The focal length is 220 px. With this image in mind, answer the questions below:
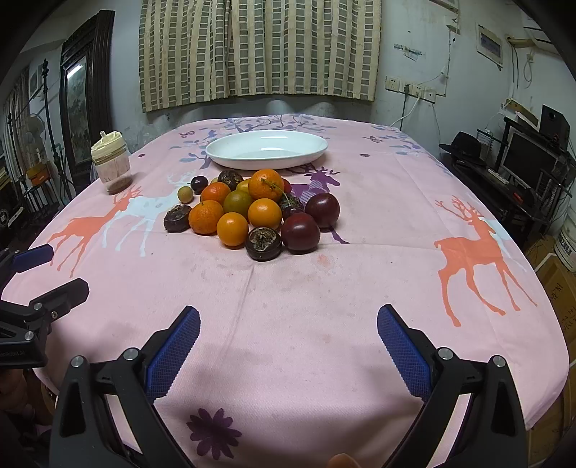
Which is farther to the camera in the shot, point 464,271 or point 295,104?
point 295,104

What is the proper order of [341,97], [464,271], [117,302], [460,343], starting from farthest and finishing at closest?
1. [341,97]
2. [464,271]
3. [117,302]
4. [460,343]

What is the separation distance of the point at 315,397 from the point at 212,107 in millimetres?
1457

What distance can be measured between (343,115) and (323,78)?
0.835 feet

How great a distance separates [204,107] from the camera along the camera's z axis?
43.70 inches

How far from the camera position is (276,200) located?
265 millimetres

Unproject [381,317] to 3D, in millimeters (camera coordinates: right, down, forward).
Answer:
(47, 37, 104)

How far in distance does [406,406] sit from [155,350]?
154 mm

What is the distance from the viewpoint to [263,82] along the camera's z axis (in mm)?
928

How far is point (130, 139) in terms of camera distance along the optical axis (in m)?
1.038

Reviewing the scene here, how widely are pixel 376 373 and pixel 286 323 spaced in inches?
3.13

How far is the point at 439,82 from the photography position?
2.758 ft

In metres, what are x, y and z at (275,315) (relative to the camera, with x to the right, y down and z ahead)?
(-0.011, 0.056, 0.170)

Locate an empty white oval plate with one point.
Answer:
(219, 153)

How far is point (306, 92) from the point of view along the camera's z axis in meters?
0.990

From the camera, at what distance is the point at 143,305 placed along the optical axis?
0.170 meters

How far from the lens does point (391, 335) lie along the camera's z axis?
9.0 cm

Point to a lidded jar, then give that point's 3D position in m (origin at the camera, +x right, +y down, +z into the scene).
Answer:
(111, 166), at (-0.356, -0.159, 0.316)
